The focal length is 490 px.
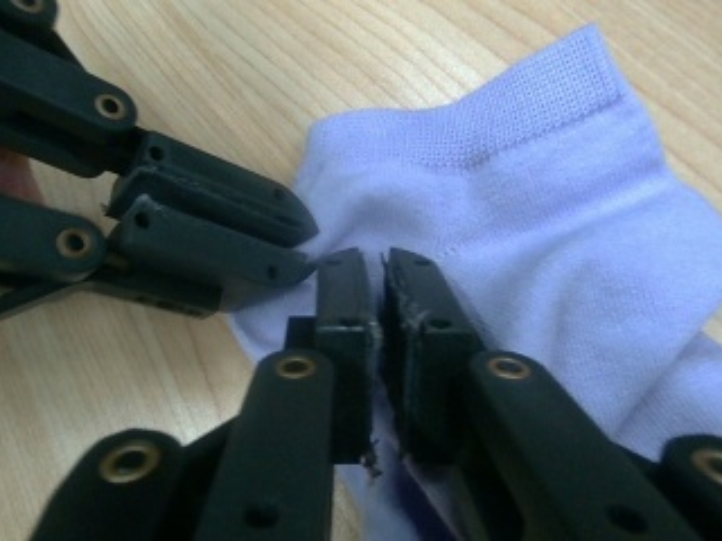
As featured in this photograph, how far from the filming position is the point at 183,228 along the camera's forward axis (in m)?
0.085

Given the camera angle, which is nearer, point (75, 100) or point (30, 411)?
point (75, 100)

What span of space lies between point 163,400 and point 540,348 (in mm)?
85

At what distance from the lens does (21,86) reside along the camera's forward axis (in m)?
0.075

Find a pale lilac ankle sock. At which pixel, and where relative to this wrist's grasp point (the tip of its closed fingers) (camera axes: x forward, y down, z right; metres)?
(547, 204), offset (-0.019, -0.019, 0.034)

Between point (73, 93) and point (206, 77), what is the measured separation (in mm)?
74

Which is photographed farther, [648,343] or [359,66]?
[359,66]

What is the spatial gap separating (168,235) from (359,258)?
35mm

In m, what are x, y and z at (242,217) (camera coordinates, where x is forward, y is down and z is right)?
(0.099, -0.011, -0.024)

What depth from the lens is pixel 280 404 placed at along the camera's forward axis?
0.060m

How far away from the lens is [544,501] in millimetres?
48

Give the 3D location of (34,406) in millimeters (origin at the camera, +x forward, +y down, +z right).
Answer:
(116, 34, -82)

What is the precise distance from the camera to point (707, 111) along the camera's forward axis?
12.8 cm

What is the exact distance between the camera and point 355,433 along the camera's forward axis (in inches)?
2.94

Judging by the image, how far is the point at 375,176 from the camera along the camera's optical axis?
0.096m

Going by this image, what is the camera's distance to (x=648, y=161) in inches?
3.65

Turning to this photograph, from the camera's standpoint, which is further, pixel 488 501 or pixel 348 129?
pixel 348 129

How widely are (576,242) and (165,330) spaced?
95mm
